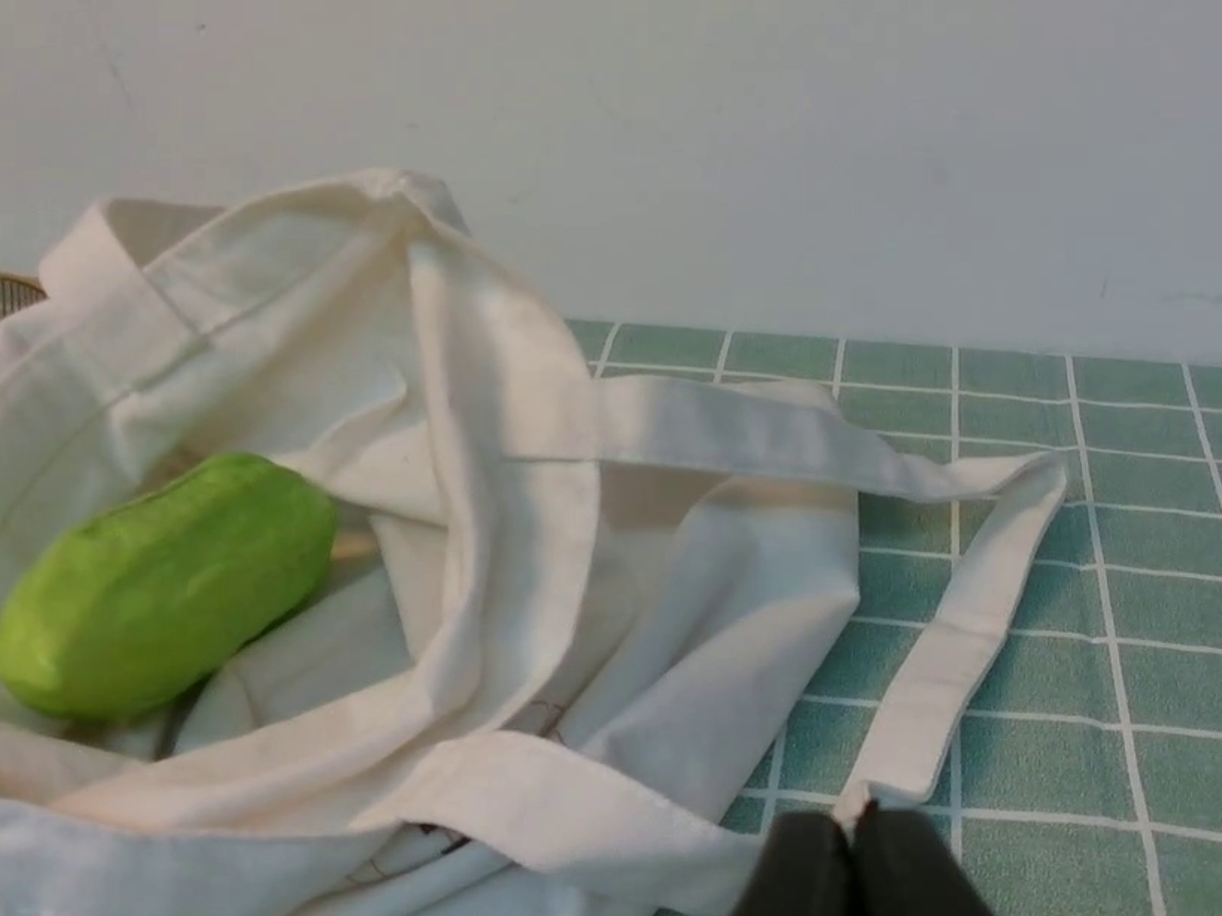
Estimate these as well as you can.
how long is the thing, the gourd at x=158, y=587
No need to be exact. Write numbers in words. nine centimetres
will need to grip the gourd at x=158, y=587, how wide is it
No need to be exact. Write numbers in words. five centimetres
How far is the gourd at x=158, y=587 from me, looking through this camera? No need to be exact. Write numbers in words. thirty-two centimetres
